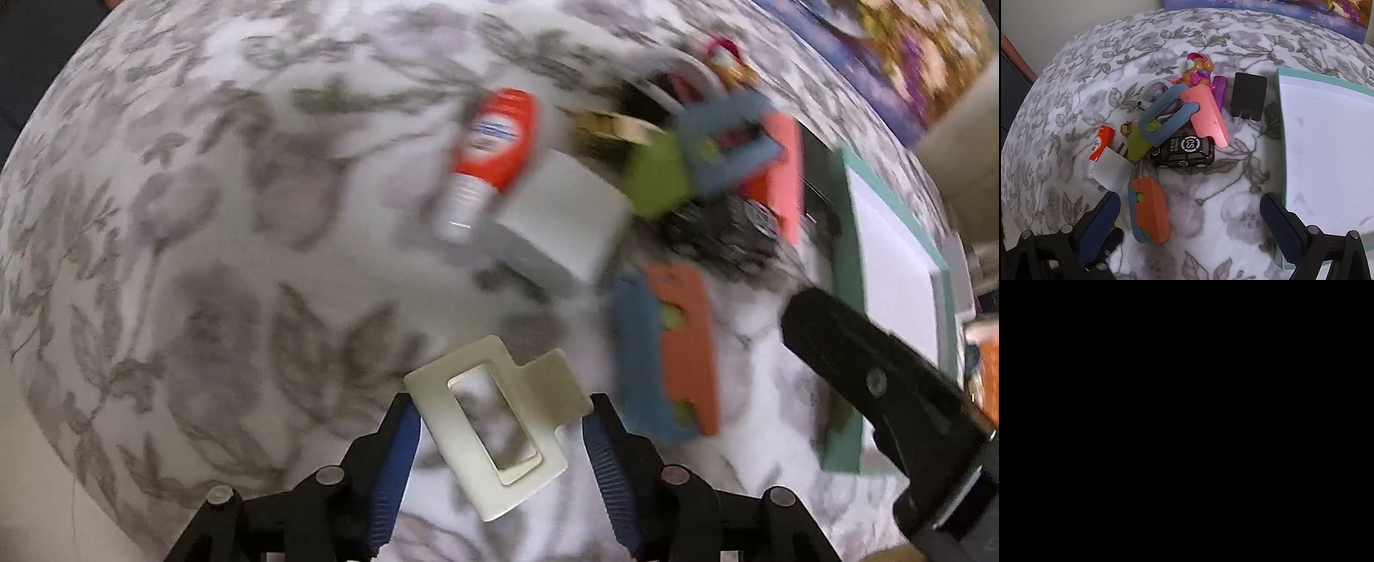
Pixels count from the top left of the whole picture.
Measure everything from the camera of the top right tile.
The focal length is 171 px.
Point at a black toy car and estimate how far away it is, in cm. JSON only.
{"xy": [1183, 151], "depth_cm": 17.1}
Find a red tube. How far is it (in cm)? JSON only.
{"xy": [1101, 143], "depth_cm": 20.7}
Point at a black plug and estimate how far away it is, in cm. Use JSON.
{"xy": [1248, 100], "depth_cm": 18.2}
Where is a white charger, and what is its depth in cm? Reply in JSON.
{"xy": [1111, 169], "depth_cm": 18.0}
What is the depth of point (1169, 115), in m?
0.180
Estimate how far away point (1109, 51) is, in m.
0.343
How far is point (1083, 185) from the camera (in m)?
0.208
